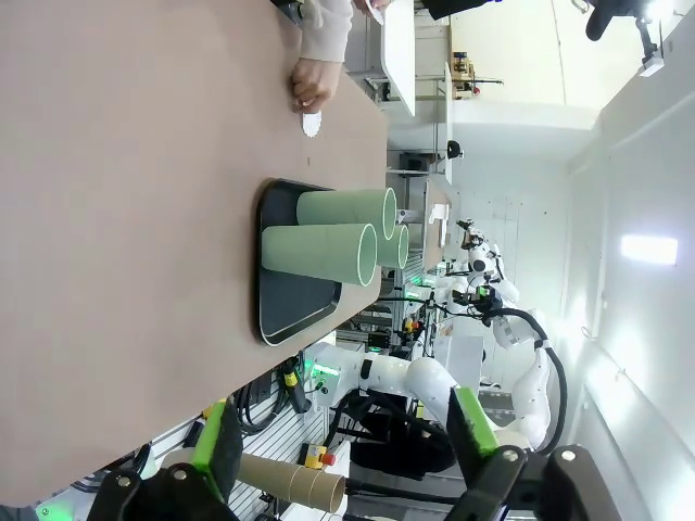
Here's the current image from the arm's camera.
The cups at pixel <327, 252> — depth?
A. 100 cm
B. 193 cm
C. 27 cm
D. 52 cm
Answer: D
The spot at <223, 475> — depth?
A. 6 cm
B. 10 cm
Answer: B
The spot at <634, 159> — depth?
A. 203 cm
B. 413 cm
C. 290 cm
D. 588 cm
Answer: C
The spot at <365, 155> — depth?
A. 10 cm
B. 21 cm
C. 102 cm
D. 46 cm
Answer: C
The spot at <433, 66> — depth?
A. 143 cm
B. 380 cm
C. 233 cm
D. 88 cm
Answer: B
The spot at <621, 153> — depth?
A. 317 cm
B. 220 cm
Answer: A
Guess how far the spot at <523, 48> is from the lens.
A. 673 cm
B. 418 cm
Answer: B
